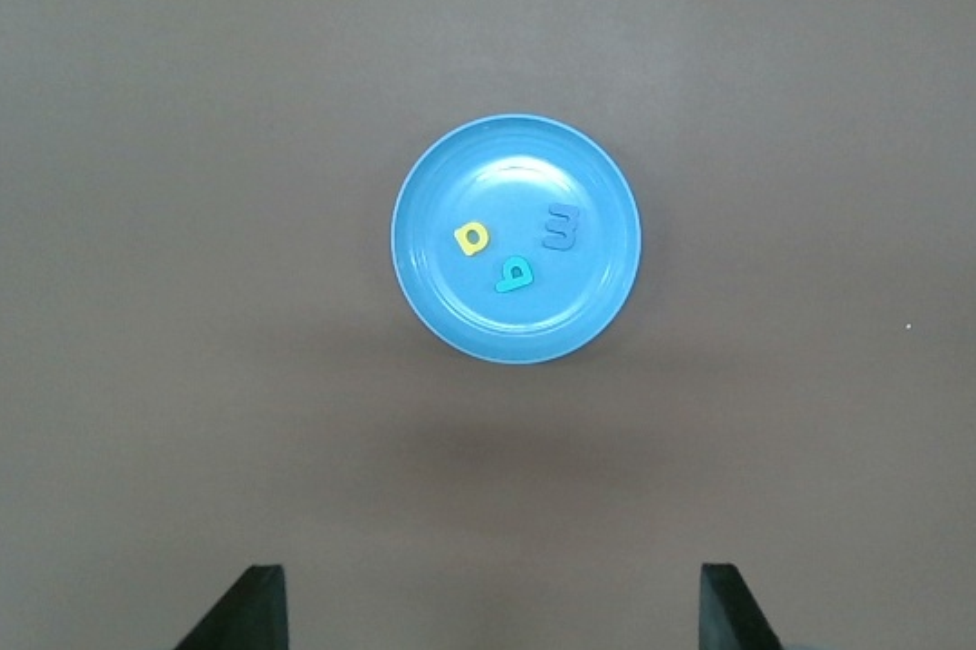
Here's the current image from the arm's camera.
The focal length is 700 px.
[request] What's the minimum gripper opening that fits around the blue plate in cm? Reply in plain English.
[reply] The width across the blue plate works out to 19.9 cm.
